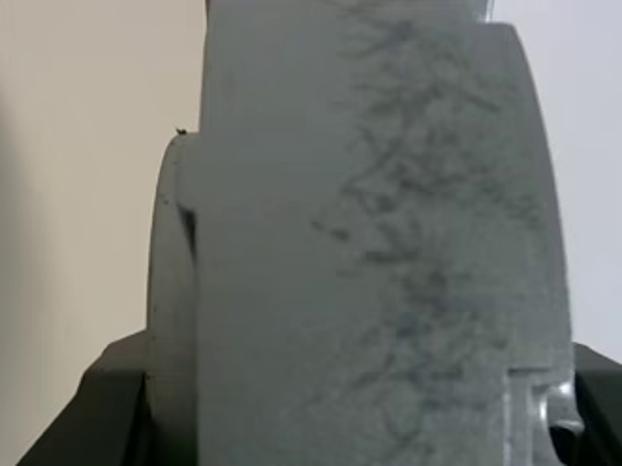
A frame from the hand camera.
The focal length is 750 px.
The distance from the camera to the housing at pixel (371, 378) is 0.06 m.
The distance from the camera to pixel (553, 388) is 0.06 m.
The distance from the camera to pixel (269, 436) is 0.06 m.
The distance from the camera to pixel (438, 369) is 0.06 m.
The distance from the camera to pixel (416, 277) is 0.06 m.
